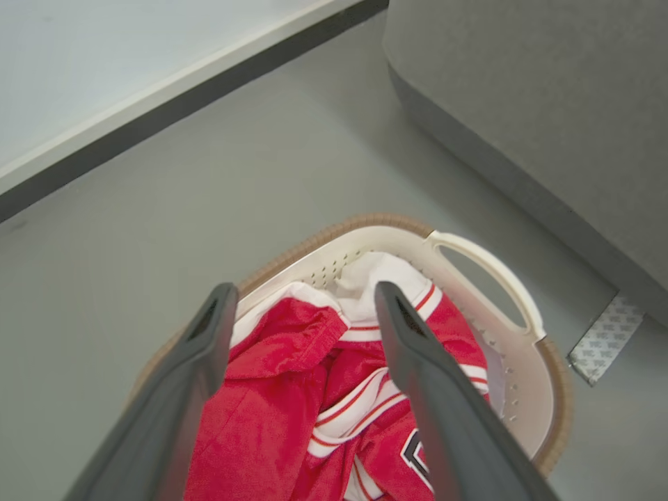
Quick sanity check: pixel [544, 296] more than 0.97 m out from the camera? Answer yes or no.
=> no
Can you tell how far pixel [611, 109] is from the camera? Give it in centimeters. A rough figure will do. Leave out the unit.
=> 30
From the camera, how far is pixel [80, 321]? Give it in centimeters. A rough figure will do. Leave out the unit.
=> 40
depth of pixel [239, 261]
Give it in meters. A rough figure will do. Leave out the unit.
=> 0.45
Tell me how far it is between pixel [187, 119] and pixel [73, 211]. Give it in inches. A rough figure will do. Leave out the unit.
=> 9
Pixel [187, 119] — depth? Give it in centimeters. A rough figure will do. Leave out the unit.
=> 55
